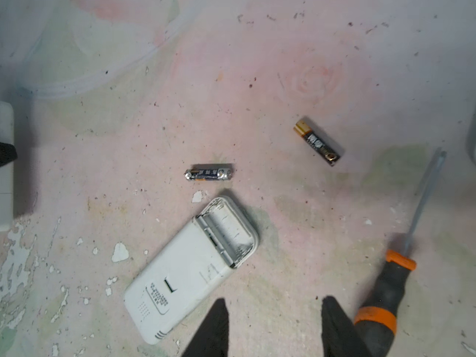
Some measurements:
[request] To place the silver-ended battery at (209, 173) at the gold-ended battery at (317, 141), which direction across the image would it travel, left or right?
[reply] right
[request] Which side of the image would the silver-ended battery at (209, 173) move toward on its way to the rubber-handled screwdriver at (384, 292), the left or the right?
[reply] right
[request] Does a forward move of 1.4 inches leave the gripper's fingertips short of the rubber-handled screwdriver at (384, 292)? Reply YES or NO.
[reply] YES
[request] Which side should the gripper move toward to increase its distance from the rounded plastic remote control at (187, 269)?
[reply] right
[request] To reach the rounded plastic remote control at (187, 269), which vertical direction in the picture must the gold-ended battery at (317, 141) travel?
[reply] down
